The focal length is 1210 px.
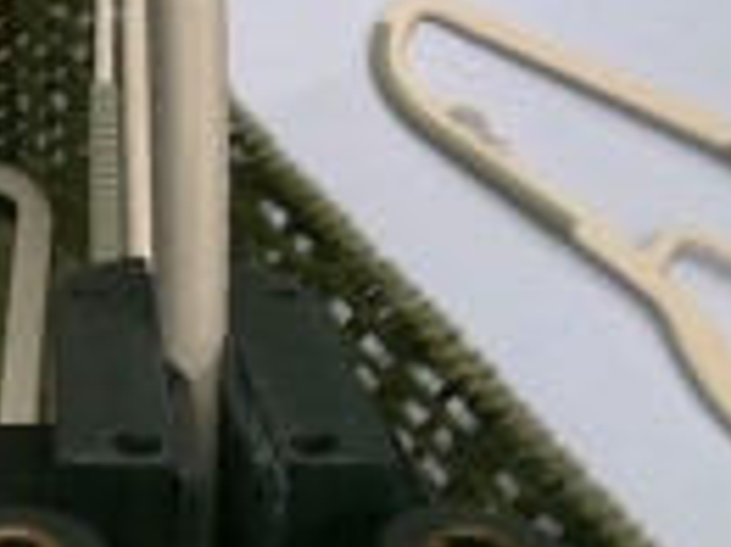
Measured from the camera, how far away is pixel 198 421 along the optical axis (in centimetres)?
8.9

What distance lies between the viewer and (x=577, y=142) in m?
0.469

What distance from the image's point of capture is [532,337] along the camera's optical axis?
0.405 meters

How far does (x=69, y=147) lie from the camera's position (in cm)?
35.1

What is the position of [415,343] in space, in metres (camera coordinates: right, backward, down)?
(0.009, -0.248, 0.014)

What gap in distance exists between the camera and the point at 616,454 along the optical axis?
382 mm

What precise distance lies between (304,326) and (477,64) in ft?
1.320

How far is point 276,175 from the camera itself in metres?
0.264

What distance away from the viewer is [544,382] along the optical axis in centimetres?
39.4

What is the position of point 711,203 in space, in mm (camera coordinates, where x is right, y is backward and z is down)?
(114, -460, -24)

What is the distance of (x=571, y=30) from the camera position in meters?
0.511

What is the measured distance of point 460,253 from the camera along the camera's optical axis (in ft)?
1.382

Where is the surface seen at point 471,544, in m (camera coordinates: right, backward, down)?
(0.006, -0.076, 0.016)

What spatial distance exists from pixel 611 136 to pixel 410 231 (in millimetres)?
95

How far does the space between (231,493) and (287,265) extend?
0.632 ft
